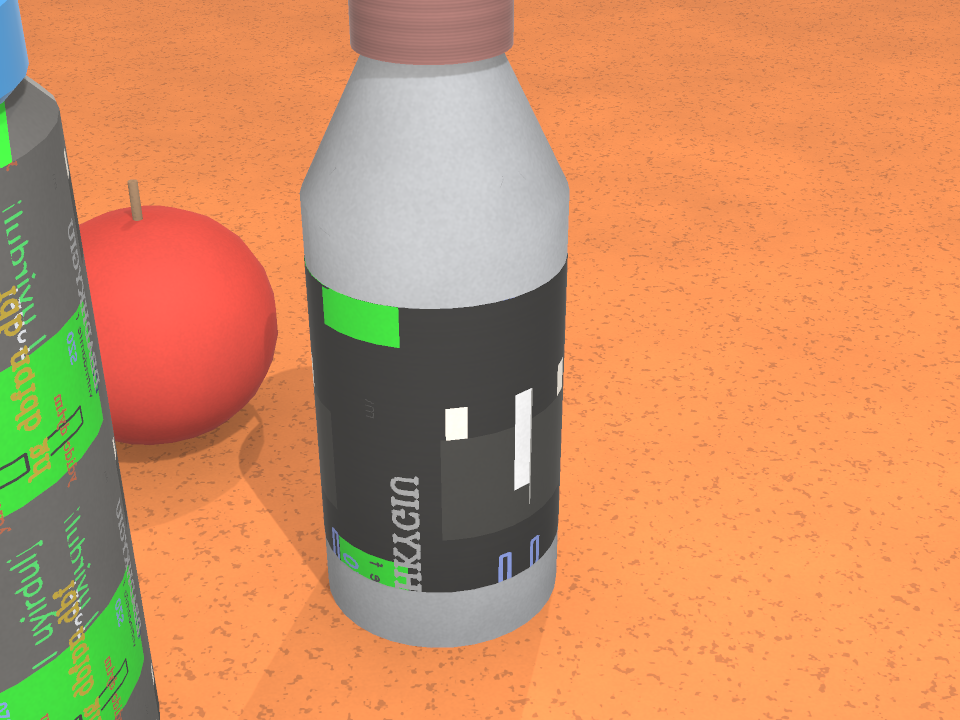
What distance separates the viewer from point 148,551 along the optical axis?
298 millimetres

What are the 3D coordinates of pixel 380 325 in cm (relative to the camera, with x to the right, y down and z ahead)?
(-1.8, -0.6, 23.3)

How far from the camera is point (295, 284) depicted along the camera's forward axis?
42.5 cm

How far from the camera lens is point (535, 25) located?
0.728 meters

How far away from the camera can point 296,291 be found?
0.421m

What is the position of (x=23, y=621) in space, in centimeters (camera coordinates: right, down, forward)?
(-6.8, 3.9, 18.8)

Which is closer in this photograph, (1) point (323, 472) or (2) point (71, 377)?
(2) point (71, 377)

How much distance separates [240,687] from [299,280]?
7.66 inches

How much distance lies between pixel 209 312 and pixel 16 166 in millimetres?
142

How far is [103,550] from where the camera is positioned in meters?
0.204

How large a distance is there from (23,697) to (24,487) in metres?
0.035

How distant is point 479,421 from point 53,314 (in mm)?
89

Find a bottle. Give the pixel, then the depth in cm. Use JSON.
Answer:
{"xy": [437, 328], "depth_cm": 23.1}

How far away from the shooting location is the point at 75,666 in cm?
20.1

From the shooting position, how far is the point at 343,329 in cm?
23.8

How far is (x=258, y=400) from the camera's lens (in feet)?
1.176

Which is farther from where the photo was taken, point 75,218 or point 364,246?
point 364,246

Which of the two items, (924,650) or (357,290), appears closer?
(357,290)
